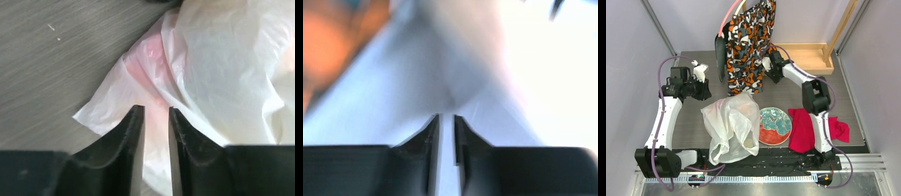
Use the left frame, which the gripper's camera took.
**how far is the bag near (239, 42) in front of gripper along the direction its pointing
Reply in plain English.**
Ignoring sideways offset, the bag near (239, 42) is ahead of the fingertips along the gripper's axis by 7.5 centimetres.

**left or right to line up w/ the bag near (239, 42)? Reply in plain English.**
The side of the gripper that the bag near (239, 42) is on is the right.

